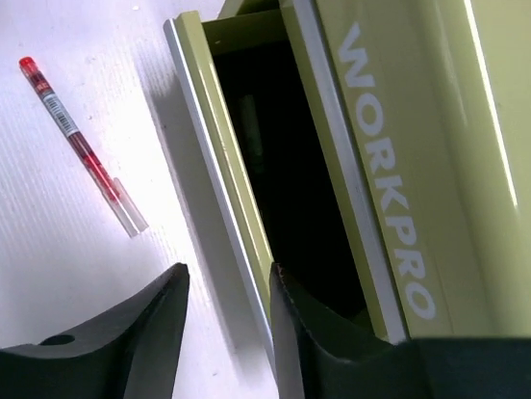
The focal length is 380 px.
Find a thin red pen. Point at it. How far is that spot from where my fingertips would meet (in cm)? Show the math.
Where the fingertips would meet: at (228, 273), depth ≈ 14.9 cm
Thin red pen: at (111, 187), depth ≈ 27.2 cm
Ahead = object depth - fingertip depth = 27.2 - 14.9 = 12.3 cm
Right of the fingertips ≈ -9.0 cm
Down from the fingertips ≈ -4.8 cm
Total distance = √(ahead² + right² + down²) = √(12.3² + (-9.0)² + (-4.8)²) = 16.0 cm
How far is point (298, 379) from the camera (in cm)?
7.6
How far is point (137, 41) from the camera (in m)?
0.281
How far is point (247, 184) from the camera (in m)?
0.224
